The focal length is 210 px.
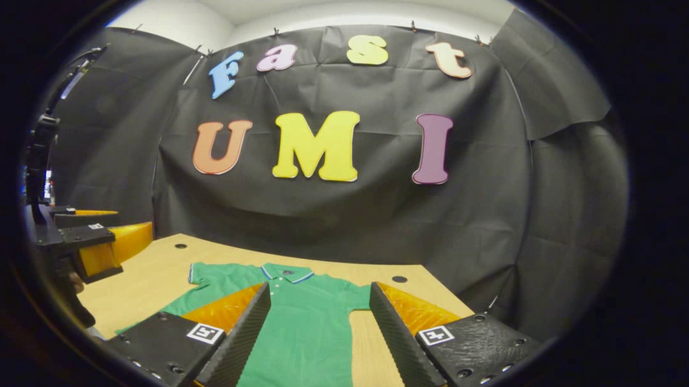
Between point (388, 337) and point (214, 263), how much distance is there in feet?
2.234

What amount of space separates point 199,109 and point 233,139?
1.265 ft

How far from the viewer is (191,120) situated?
2.613 ft

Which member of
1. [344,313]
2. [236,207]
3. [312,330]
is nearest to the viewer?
[312,330]

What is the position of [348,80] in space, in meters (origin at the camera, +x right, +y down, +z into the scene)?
(0.032, -0.559, 0.753)

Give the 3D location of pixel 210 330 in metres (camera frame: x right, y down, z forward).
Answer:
(-0.060, 0.073, 0.057)

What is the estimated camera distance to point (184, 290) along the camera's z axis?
0.345m

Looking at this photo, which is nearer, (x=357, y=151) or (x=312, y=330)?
(x=312, y=330)

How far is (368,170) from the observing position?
741mm

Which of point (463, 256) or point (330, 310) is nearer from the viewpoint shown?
point (330, 310)

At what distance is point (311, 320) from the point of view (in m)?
0.371

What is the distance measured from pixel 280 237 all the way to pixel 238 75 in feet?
3.280

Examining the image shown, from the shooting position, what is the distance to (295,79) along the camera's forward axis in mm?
777

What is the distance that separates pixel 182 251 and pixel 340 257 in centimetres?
64.7

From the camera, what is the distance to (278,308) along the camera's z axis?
39.9cm

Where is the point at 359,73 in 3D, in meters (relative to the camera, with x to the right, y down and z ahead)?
(0.082, -0.599, 0.748)

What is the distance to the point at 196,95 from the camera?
0.812 m

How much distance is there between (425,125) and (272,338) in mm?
879

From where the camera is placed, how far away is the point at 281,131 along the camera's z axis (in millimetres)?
787

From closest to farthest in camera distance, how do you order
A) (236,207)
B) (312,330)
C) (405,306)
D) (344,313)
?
(405,306)
(312,330)
(344,313)
(236,207)

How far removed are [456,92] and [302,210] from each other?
0.881 metres

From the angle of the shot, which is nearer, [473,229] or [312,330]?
[312,330]

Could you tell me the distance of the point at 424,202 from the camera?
737 millimetres
